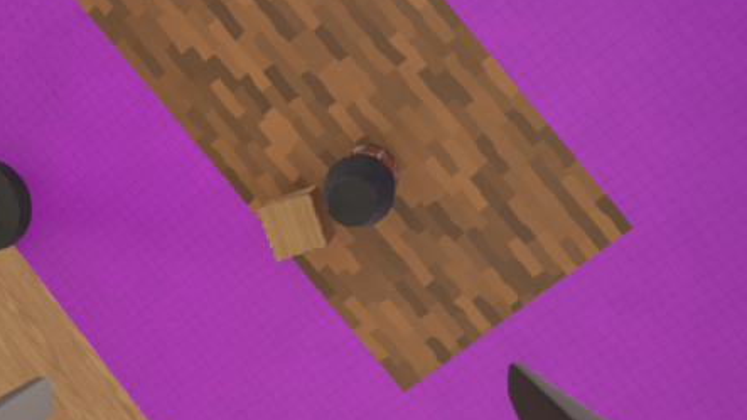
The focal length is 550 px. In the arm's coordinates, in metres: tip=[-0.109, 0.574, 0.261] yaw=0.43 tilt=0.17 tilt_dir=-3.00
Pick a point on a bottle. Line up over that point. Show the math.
Bottle: at (358, 193)
Where the gripper would land: (368, 201)
Offset right in the picture ≈ -0.006 m
Offset up in the picture ≈ 0.006 m
Picture right, in the arm's axes = (cos(yaw), sin(yaw)) = (cos(0.43), sin(0.43)) = (0.909, 0.417)
Picture up, in the arm's axes = (-sin(yaw), cos(yaw)) = (-0.417, 0.909)
Move = offset right * picture right + offset up * picture up = -0.006 * (0.909, 0.417) + 0.006 * (-0.417, 0.909) = (-0.008, 0.003) m
Target = tip + move = (-0.109, 0.574) + (-0.008, 0.003) = (-0.117, 0.577) m
Length of the move = sqrt((-0.008)^2 + 0.003^2) = 0.009 m
Lined up before moving (within 0.02 m)? 0.009 < 0.02, so yes
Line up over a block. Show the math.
Block: at (297, 223)
Where the gripper would land: (368, 201)
Offset right in the picture ≈ -0.065 m
Offset up in the picture ≈ -0.035 m
Picture right, in the arm's axes = (cos(yaw), sin(yaw)) = (cos(0.43), sin(0.43)) = (0.909, 0.417)
Picture up, in the arm's axes = (-sin(yaw), cos(yaw)) = (-0.417, 0.909)
Move = offset right * picture right + offset up * picture up = -0.065 * (0.909, 0.417) + (-0.035) * (-0.417, 0.909) = (-0.044, -0.059) m
Target = tip + move = (-0.109, 0.574) + (-0.044, -0.059) = (-0.153, 0.515) m
Length of the move = sqrt((-0.044)^2 + (-0.059)^2) = 0.074 m
Lined up before moving (within 0.02 m)? 0.074 >= 0.02, so no
